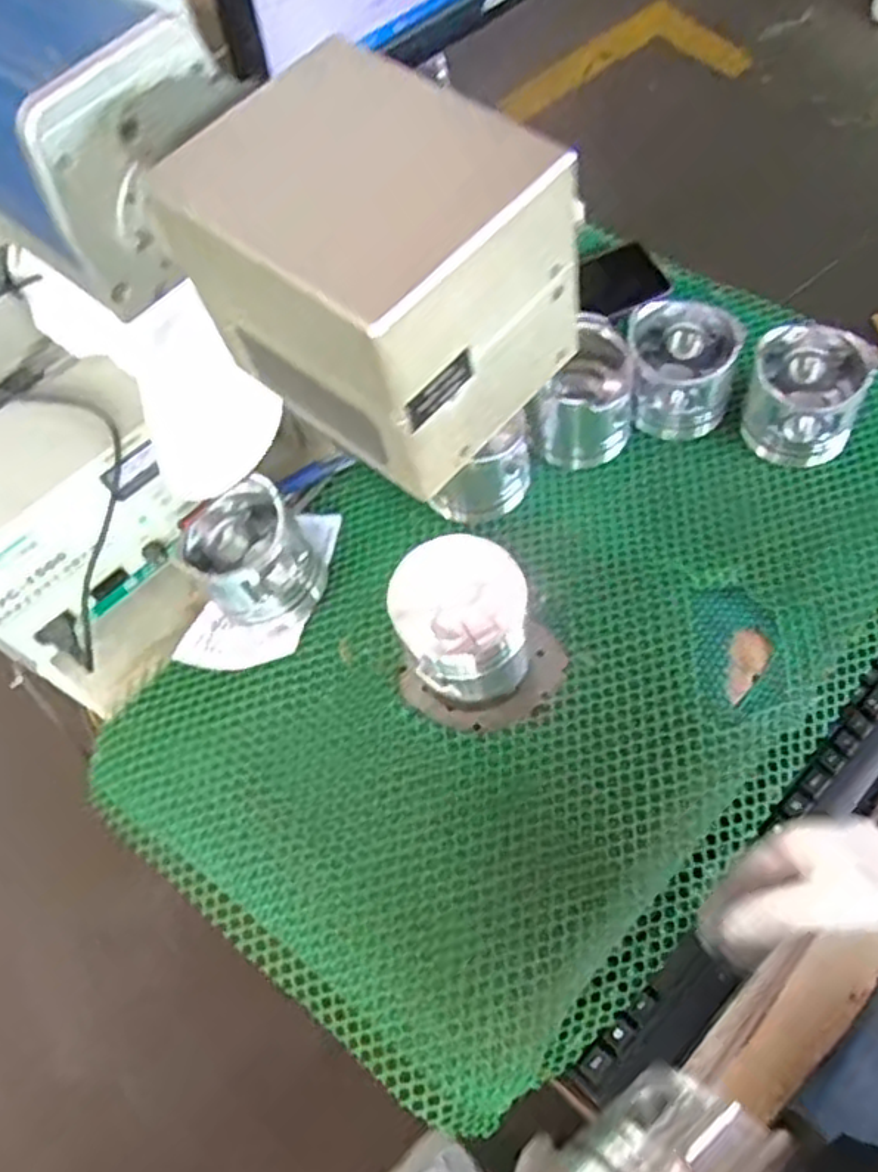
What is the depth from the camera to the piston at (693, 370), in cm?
75.1
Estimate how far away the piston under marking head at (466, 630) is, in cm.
62.5
